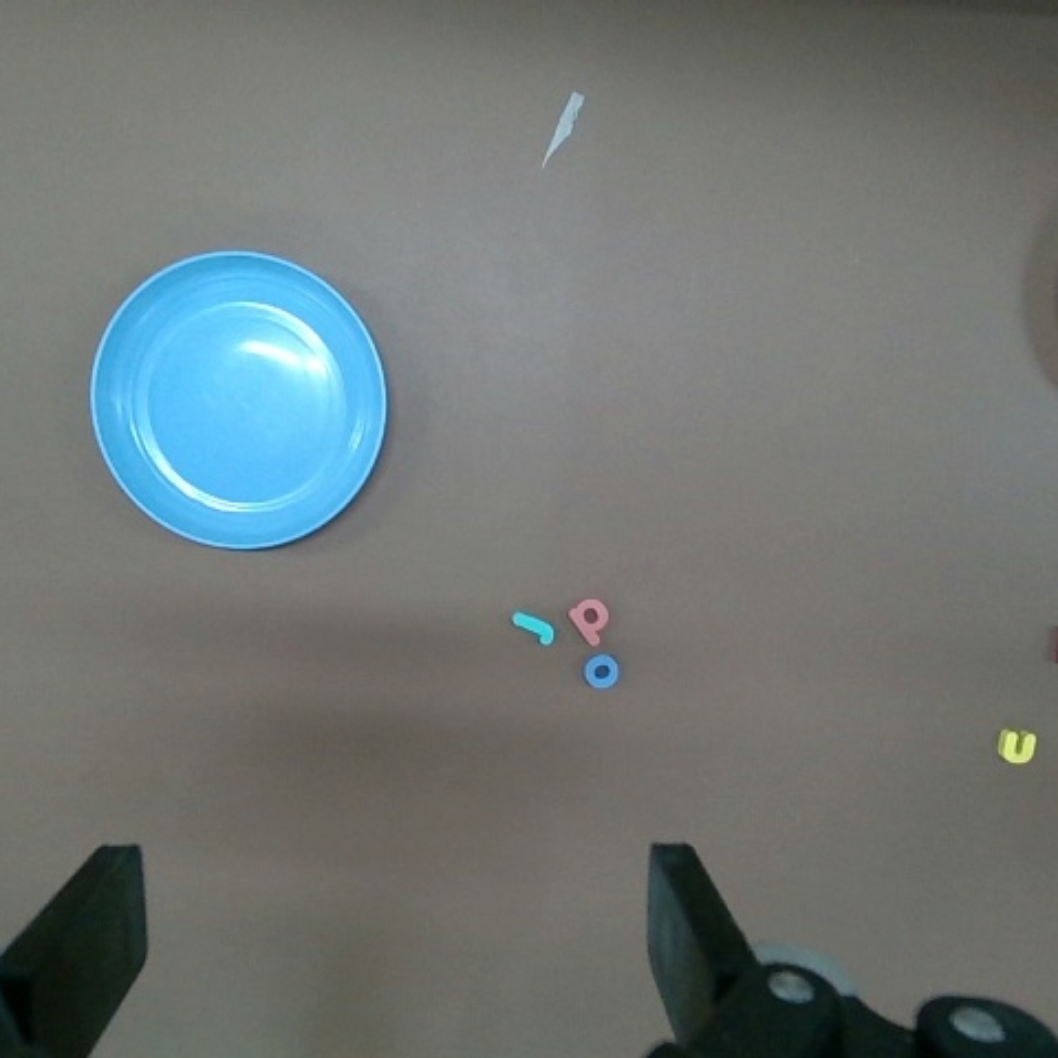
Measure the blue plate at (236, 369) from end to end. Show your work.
Physical span ≈ 20.0 cm
Endpoints: (133, 294), (345, 506)
Apparent span = √((345 − 133)² + (506 − 294)²) = 300 px
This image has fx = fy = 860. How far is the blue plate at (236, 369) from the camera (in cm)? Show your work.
Depth = focal length × physical span ÷ apparent span = 860 × 20.0 ÷ 300 = 57.3 cm
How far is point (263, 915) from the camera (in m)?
0.647
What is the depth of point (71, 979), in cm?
12.2
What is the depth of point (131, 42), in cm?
57.2
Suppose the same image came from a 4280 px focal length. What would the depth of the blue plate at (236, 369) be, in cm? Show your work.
Depth = focal length × physical span ÷ apparent span = 4280 × 20.0 ÷ 300 = 285.3 cm
